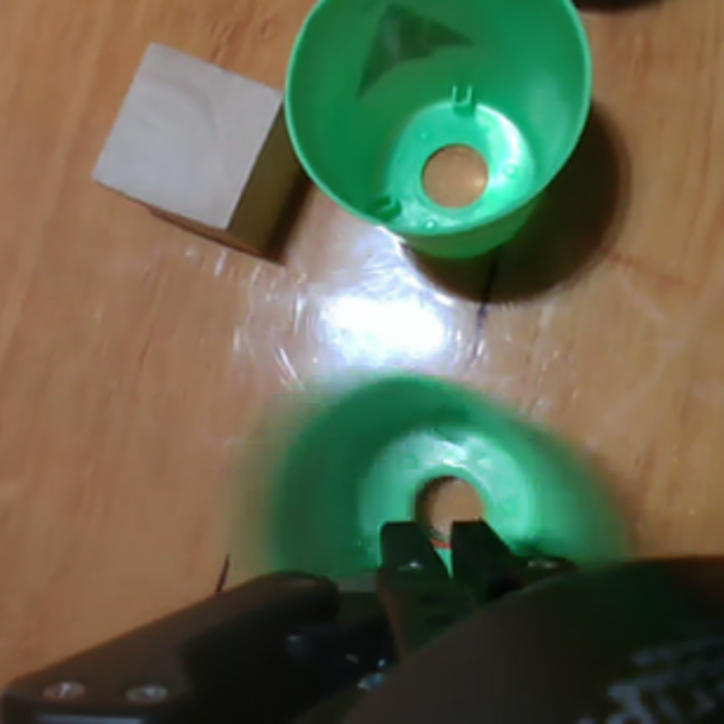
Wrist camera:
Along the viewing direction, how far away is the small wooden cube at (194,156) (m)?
0.326
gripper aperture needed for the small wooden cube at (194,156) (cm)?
6.5
